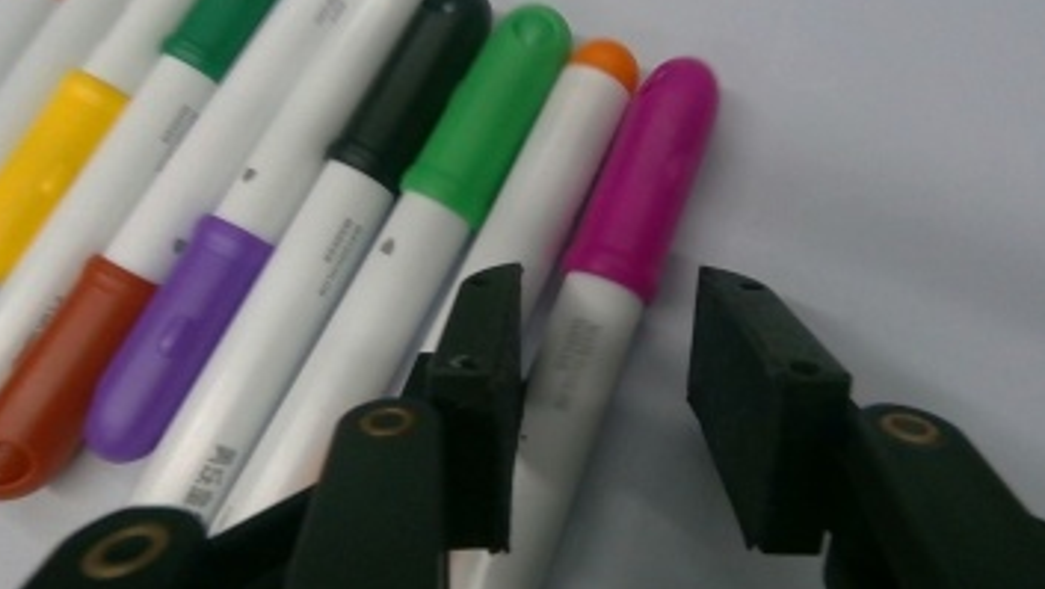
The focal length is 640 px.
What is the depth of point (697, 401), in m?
0.10
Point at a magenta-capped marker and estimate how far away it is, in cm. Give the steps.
Pixel: (620, 244)
Edges: (609, 157), (689, 187)
Span in pixels = sqrt((689 - 609)**2 + (187 - 157)**2) = 85 px
True span ~ 1.6 cm
Depth = focal length * true span / span in pixels = 640 * 1.6 / 85 = 12.0 cm
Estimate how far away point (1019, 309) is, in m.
0.11
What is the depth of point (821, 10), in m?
0.13
